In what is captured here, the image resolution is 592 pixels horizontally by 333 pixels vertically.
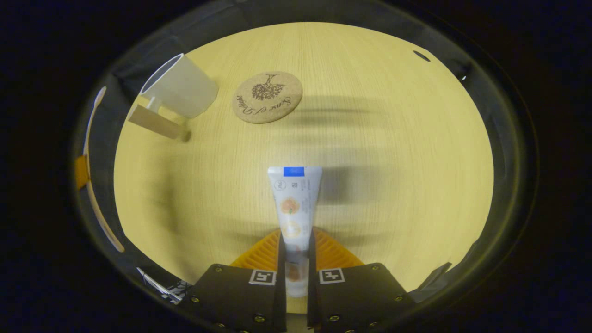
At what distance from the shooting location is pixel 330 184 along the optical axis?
141 millimetres

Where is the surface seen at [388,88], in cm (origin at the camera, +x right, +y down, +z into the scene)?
(12.9, -13.0, 14.8)

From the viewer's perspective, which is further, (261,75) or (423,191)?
(261,75)

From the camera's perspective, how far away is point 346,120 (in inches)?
5.81

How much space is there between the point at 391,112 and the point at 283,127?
0.445 ft

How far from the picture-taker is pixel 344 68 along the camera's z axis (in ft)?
0.52

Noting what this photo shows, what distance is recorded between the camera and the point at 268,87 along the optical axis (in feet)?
0.52

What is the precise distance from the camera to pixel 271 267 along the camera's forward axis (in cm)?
7.8

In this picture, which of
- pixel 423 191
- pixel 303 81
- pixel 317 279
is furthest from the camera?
pixel 303 81

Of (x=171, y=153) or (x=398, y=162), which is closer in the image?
(x=398, y=162)

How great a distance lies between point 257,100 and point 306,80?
71 millimetres

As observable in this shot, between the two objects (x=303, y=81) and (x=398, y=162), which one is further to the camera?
(x=303, y=81)

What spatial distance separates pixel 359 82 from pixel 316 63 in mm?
72

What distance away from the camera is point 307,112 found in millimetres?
153

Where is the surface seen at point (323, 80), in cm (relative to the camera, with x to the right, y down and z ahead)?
(3.5, -13.2, 15.8)

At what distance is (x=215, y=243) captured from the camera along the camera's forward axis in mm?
146

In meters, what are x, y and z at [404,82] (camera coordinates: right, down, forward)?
(0.172, -0.159, 0.148)

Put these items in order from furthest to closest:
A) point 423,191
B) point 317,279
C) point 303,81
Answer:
point 303,81 > point 423,191 > point 317,279

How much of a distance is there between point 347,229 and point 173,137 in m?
0.23

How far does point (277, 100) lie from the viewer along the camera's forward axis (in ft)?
0.50

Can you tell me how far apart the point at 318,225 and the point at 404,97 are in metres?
0.22

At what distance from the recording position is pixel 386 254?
0.12m

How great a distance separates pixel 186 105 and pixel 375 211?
0.867 feet
